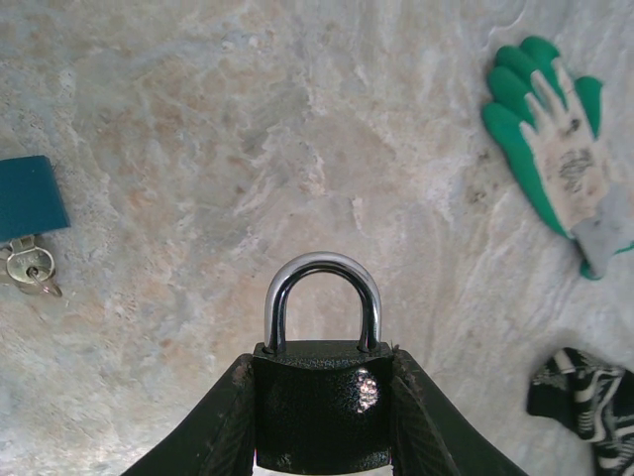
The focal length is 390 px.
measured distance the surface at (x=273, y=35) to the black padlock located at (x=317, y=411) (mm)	220
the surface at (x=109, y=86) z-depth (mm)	198
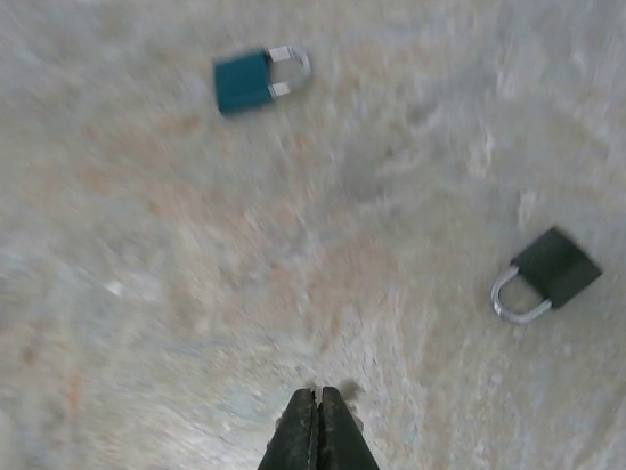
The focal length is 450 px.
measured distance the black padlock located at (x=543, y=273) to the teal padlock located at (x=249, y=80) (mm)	201
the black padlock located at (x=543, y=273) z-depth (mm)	217
